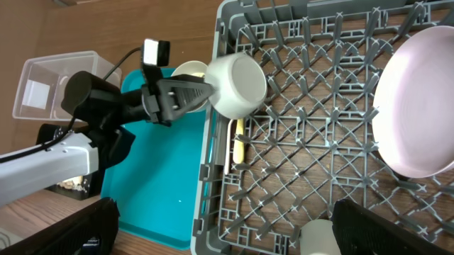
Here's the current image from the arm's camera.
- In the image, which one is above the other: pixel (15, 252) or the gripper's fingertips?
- The gripper's fingertips.
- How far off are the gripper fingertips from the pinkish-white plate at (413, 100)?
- ~0.34 metres.
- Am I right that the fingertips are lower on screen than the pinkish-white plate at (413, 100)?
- Yes.
